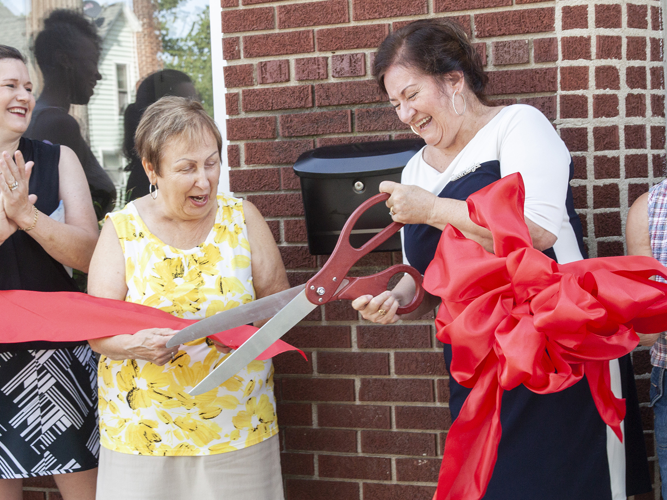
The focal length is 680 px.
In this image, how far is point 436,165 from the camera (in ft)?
7.37

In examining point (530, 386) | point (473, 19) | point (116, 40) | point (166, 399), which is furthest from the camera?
point (116, 40)

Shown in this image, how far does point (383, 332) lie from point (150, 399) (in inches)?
41.6

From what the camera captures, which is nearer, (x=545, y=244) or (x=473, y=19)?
(x=545, y=244)

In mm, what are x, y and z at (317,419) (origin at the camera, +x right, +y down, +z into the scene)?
(-71, 755, 3026)

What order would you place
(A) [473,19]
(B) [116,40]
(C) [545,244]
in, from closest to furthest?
1. (C) [545,244]
2. (A) [473,19]
3. (B) [116,40]

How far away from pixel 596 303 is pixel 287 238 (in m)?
1.65

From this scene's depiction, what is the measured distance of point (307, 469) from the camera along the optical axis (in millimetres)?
3061

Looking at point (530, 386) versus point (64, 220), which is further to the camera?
point (64, 220)

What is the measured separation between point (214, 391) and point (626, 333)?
133cm

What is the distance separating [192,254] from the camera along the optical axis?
234 centimetres

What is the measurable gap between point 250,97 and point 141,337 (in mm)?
1308

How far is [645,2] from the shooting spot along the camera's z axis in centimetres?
268

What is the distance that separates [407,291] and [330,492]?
129cm

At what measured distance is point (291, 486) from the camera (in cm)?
310

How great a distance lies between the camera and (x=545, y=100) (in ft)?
8.79

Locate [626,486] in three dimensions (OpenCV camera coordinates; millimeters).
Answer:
(982, 793, 2263)

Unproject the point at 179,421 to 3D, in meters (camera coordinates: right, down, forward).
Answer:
(-0.52, 0.58, 2.28)

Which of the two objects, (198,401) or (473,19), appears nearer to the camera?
(198,401)

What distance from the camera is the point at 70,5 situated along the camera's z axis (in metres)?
3.57

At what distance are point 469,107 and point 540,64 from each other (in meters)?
0.69

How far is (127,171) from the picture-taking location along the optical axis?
11.6ft

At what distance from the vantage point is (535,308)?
1.62 meters
